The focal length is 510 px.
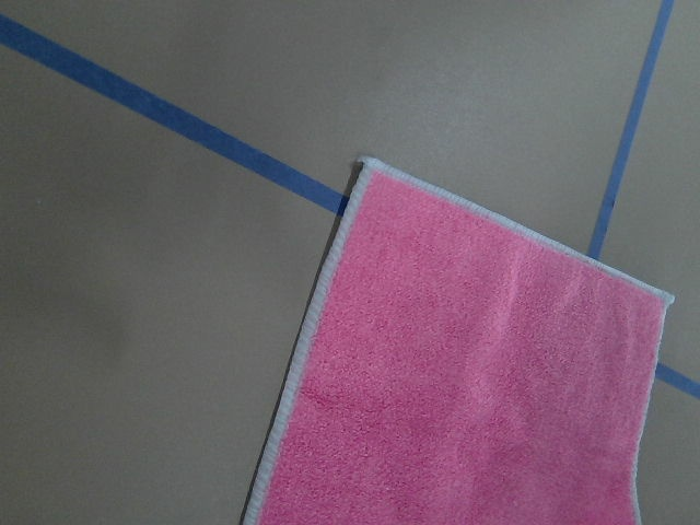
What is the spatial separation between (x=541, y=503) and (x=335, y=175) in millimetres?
220

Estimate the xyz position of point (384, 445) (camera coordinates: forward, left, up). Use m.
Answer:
(0.250, -0.017, -0.089)

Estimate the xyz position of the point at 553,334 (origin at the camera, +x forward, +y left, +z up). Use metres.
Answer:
(0.297, -0.119, -0.041)

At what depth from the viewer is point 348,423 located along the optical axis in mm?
244

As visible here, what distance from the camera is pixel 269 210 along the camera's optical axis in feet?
0.76

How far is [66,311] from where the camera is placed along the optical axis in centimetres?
19.9

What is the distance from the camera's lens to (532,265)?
0.951 ft

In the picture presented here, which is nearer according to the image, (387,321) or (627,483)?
(387,321)

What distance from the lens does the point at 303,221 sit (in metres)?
0.24

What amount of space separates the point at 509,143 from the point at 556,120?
1.52 inches

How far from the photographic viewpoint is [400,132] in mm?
258

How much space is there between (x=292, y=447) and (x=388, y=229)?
11.4cm

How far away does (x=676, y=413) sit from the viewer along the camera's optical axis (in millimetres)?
345

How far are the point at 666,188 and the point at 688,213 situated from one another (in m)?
0.03

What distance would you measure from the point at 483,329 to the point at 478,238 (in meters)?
0.05

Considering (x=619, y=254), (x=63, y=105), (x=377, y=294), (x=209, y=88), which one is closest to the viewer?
(x=63, y=105)

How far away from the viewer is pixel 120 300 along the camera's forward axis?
0.21m

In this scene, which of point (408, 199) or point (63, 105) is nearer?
point (63, 105)

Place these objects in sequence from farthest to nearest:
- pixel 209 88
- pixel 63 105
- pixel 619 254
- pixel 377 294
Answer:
pixel 619 254, pixel 377 294, pixel 209 88, pixel 63 105

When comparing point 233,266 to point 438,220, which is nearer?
point 233,266

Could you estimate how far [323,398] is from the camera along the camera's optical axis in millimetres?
240

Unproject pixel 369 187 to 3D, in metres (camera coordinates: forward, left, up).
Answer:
(0.250, -0.009, 0.038)

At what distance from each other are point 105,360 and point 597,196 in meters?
0.29
